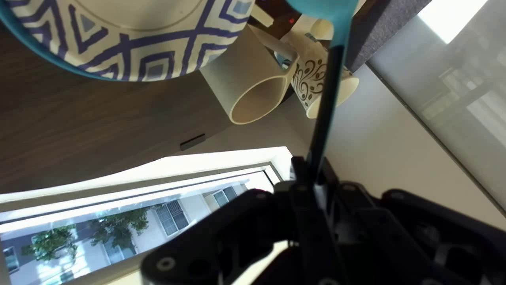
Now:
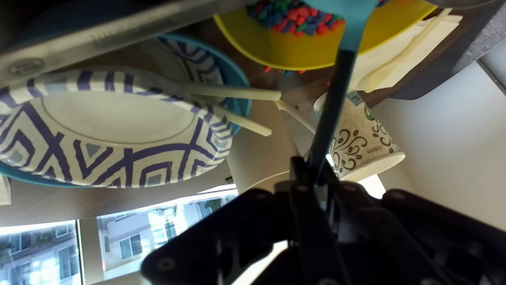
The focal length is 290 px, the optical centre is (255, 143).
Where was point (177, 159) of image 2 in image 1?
[181, 48]
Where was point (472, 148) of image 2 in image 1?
[370, 135]
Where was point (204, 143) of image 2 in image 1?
[216, 21]
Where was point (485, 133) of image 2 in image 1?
[378, 122]
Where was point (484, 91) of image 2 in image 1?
[374, 88]
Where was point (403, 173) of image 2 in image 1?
hidden
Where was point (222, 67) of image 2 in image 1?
out of view
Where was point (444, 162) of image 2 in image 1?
[351, 150]
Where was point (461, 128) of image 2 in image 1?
[360, 120]
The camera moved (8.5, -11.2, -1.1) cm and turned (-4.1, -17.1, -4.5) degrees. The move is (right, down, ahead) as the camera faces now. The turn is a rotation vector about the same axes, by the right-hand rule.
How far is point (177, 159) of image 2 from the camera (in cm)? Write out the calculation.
Match in image 1: (181, 48)
Lens distortion: small
Corrected for the turn = (181, 48) rotated by (4.1, 17.1, 4.5) degrees = (277, 25)
Parallax in y = 25 − 159 = -134 px
Pixels from centre = 25 − 143 = -118 px
Depth = (focal length × move down − pixels from centre × move ahead) / parallax = (290 × (-11.2) − (-118) × (-1.1)) / (-134) = (-3248 − 129.8) / (-134) = -3377.8 / (-134) = 25.2 cm
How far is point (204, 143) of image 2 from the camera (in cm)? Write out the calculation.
Match in image 1: (216, 21)
Lens distortion: small
Corrected for the turn = (216, 21) rotated by (4.1, 17.1, 4.5) degrees = (314, -5)
Parallax in y = -5 − 143 = -148 px
Pixels from centre = -5 − 143 = -148 px
Depth = (focal length × move down − pixels from centre × move ahead) / parallax = (290 × (-11.2) − (-148) × (-1.1)) / (-148) = (-3248 − 162.8) / (-148) = -3410.8 / (-148) = 23.0 cm
